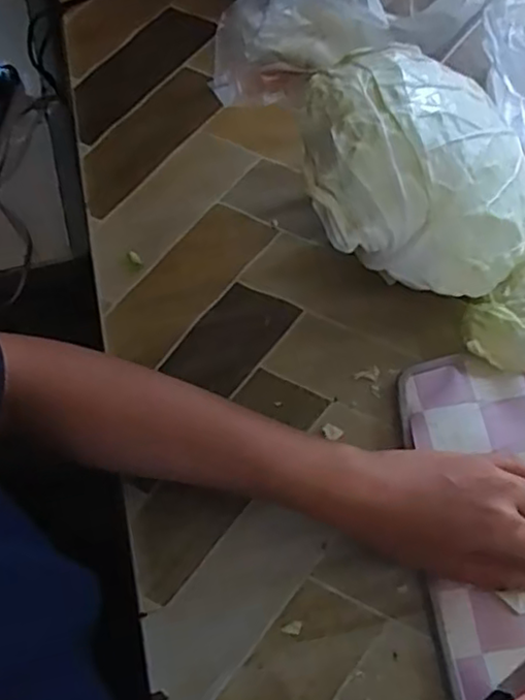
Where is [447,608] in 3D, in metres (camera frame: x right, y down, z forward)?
(0.106, 0.149, 0.386)

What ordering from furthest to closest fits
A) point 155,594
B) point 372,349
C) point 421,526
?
1. point 372,349
2. point 155,594
3. point 421,526

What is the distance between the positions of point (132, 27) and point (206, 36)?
62 mm

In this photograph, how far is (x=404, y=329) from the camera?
17.99 inches

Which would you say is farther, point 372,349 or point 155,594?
point 372,349

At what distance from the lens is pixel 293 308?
0.474 metres

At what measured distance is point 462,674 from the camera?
0.371 metres

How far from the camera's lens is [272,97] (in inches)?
21.17

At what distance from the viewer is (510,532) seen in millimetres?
349

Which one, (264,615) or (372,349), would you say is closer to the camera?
(264,615)

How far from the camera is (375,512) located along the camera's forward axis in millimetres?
367

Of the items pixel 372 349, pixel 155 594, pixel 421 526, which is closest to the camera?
pixel 421 526

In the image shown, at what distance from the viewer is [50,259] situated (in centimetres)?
69.8

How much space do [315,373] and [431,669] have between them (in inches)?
7.52

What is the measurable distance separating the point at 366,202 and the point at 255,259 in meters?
0.125

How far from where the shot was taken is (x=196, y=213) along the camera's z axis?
1.664ft

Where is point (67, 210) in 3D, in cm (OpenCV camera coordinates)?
(-19.7, -14.0, 69.4)

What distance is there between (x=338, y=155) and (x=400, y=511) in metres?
0.199

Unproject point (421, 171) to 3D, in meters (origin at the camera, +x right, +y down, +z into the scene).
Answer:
(0.088, -0.097, 0.380)

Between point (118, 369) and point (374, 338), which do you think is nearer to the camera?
point (118, 369)

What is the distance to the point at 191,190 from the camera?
0.514m

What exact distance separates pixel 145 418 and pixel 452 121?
0.782ft

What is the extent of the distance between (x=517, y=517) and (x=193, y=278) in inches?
10.40
